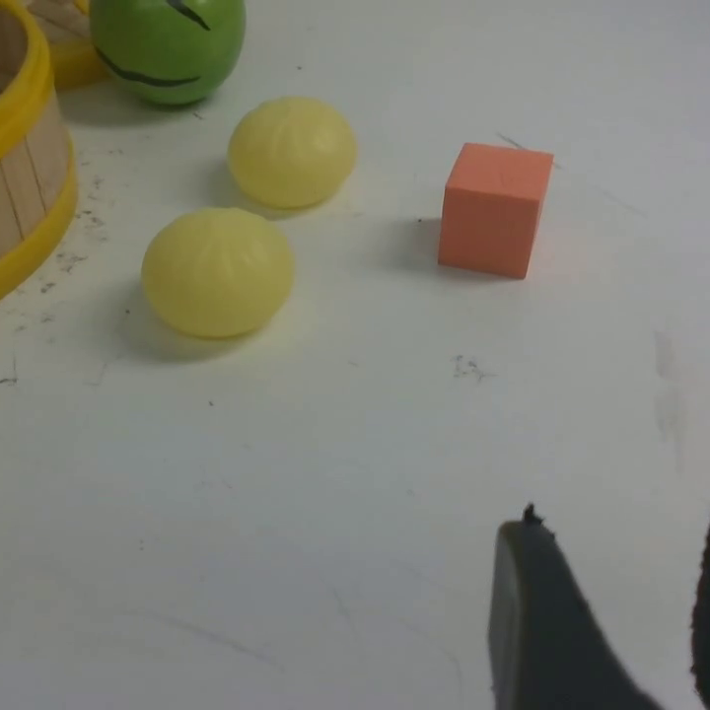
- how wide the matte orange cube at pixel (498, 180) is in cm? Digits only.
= 3.4
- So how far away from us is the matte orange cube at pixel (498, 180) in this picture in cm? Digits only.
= 32.7
